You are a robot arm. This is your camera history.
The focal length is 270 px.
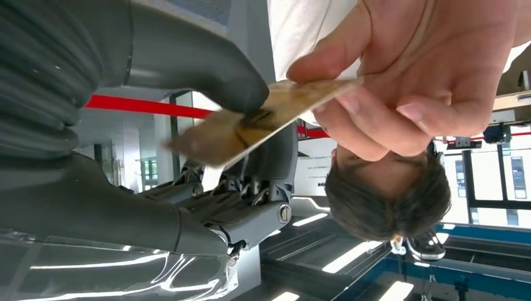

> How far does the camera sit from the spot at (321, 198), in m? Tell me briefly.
8.7m or so.
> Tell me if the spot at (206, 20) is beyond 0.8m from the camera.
yes
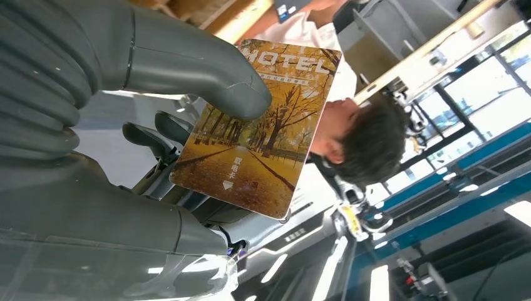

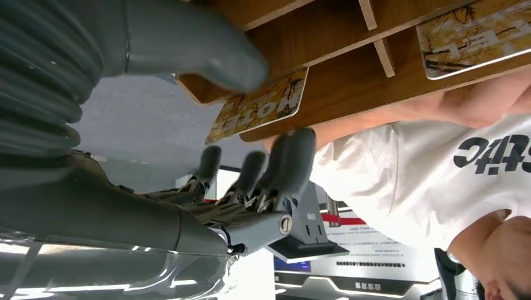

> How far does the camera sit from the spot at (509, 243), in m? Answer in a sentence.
The spot at (509, 243) sits about 0.5m away.
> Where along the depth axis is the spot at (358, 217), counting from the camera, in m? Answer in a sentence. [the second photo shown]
It's about 2.1m away.
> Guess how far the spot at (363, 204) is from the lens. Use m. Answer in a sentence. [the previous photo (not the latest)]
Its depth is about 2.0m.
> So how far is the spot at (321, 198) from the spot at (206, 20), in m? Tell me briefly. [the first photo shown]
7.5m
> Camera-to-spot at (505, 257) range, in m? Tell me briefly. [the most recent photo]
About 0.5m.
